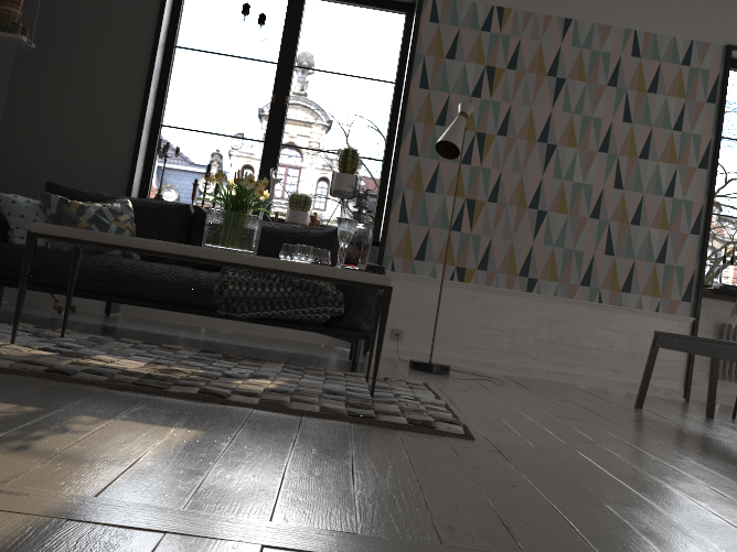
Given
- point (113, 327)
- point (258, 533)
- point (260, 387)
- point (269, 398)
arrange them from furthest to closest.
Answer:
1. point (113, 327)
2. point (260, 387)
3. point (269, 398)
4. point (258, 533)

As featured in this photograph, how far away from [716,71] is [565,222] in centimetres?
161

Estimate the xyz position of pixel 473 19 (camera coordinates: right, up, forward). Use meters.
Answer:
(0.76, 1.86, 6.94)

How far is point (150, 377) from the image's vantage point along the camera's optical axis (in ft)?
11.5

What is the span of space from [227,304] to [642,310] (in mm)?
3232

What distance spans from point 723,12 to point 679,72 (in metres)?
0.57

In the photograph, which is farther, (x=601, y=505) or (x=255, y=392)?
(x=255, y=392)

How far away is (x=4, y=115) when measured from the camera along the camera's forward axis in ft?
22.5

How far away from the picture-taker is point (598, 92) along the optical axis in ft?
22.9

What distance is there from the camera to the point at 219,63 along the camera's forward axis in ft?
124

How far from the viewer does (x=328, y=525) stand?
1.83m

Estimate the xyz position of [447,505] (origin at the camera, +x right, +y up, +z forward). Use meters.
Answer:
(0.17, -0.50, 2.17)

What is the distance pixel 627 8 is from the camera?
22.9ft

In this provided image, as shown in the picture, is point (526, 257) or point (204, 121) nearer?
point (526, 257)

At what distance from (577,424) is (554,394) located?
1.45 metres

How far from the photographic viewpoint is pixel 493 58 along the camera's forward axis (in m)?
6.95

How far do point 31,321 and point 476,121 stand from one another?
10.8 feet

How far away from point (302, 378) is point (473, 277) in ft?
9.26

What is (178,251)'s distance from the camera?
3.93 m

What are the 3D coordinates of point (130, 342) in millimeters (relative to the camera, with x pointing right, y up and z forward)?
(-1149, -316, 4835)

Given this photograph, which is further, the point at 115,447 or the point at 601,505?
the point at 601,505

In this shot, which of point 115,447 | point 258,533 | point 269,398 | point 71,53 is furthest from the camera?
point 71,53

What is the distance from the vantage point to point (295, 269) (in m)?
3.94
